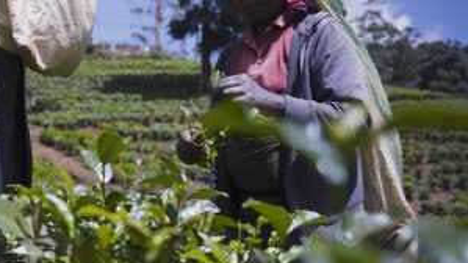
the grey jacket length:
2 feet
